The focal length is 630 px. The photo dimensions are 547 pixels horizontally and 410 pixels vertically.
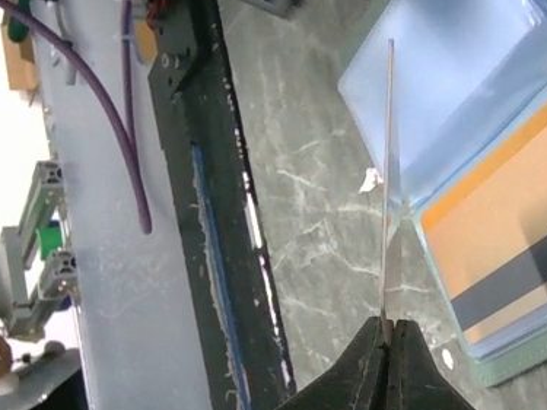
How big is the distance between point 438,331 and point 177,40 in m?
0.302

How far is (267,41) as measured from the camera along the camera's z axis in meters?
0.371

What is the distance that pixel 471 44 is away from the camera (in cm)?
20.6

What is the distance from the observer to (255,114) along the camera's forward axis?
38.9cm

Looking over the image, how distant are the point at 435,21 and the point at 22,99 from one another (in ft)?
9.290

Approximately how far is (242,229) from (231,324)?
6.5 centimetres

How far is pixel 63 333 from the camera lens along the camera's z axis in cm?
112.8

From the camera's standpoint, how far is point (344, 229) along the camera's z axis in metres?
0.306

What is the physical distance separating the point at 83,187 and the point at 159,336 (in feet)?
0.910

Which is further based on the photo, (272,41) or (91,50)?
(91,50)

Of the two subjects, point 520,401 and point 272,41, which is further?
point 272,41

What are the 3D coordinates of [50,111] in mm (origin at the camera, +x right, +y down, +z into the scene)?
(-285, -120, 928)

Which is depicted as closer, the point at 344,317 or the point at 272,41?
the point at 344,317

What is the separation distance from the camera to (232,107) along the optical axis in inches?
16.45

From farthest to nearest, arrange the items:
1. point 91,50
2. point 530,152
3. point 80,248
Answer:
1. point 80,248
2. point 91,50
3. point 530,152

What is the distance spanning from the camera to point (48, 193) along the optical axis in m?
0.901

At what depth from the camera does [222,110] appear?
0.430 metres

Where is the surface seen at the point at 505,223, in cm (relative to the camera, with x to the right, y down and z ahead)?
(7.7, 0.6, 20.2)

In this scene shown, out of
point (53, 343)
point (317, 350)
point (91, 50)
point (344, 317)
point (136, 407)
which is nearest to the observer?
point (344, 317)

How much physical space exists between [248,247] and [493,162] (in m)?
0.223

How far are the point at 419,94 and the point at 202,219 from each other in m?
0.249

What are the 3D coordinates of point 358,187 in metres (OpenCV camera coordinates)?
(0.040, -0.008, 0.295)

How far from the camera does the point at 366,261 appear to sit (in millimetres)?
291
